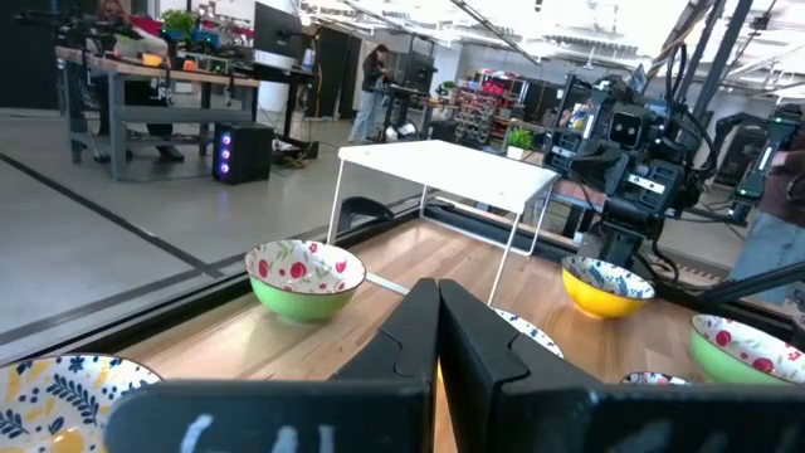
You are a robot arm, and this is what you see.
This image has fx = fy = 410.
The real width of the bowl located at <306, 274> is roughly 11 cm.
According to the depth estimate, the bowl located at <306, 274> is 46 cm from the camera.
